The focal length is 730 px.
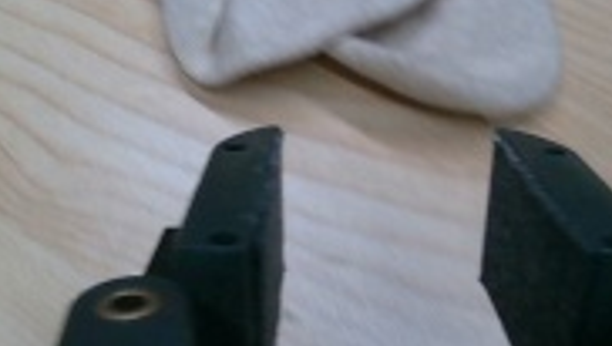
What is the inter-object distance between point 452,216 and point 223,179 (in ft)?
0.280

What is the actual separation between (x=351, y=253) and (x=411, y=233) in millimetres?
15

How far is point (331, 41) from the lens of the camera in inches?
6.89

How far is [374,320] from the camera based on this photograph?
5.82 inches

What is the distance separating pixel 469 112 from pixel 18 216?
0.348ft

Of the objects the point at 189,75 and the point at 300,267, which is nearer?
the point at 300,267

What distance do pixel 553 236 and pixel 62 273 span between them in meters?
0.105

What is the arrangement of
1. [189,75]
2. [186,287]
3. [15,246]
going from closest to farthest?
[186,287]
[15,246]
[189,75]

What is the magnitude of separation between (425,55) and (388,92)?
1.3 cm

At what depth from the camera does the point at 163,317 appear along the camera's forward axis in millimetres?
68

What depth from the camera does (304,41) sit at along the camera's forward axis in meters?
0.174

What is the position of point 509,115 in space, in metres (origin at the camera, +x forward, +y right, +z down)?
(0.180, 0.051, -0.014)

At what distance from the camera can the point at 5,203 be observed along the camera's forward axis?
15.9cm

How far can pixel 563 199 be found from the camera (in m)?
0.082

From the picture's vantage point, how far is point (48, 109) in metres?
0.173

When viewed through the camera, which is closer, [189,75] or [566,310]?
[566,310]

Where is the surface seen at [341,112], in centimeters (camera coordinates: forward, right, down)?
(17.8, 0.9, -1.5)

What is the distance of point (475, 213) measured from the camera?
164mm

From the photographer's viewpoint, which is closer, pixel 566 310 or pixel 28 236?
pixel 566 310

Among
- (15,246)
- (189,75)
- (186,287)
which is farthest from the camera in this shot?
(189,75)

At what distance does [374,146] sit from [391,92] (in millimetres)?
18

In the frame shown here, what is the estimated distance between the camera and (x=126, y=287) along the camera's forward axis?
2.87 inches

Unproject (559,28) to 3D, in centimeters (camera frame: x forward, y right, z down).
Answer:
(19.9, 7.0, -4.0)
